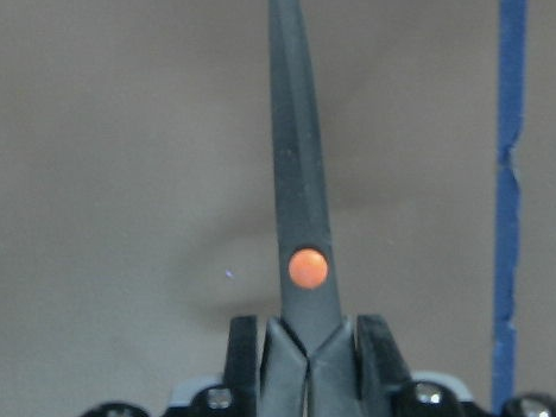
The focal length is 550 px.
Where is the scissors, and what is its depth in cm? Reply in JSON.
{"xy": [330, 377], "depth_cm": 14.5}
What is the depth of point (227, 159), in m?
0.239
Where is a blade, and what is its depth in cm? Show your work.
Location: (309, 310)
Endpoints: (274, 150), (320, 145)
Size in the image = sqrt((320 - 274)^2 + (150 - 145)^2) = 46 px
True size ≈ 1.2 cm
Distance from the camera = focal length * true size / size in the image = 550 * 1.2 / 46 = 14.3 cm
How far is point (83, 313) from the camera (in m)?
0.250
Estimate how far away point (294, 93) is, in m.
0.147
